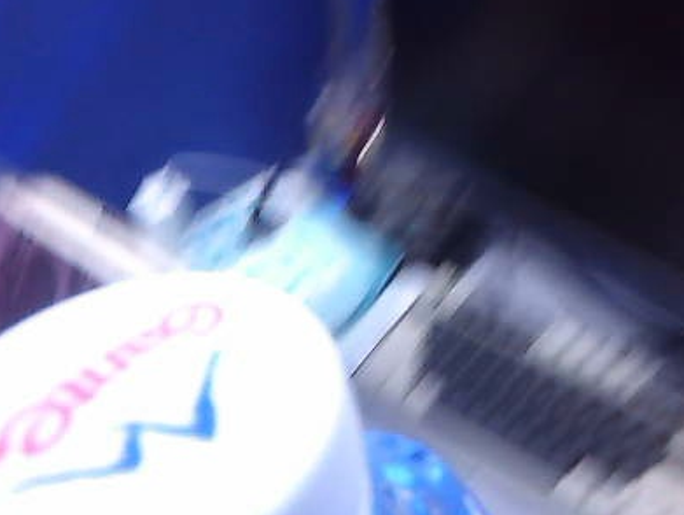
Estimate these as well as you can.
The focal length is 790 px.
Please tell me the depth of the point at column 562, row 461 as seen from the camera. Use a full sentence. Looking through the camera, the point at column 562, row 461 is about 25 inches away.
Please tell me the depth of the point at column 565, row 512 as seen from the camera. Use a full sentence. Looking through the camera, the point at column 565, row 512 is about 24 inches away.
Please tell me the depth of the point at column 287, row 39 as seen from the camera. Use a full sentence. Looking through the camera, the point at column 287, row 39 is about 35 inches away.
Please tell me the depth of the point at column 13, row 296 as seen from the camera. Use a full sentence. Looking through the camera, the point at column 13, row 296 is about 20 inches away.
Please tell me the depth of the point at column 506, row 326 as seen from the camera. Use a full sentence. Looking through the camera, the point at column 506, row 326 is about 29 inches away.
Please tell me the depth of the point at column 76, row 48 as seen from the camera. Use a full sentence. Looking through the camera, the point at column 76, row 48 is about 28 inches away.
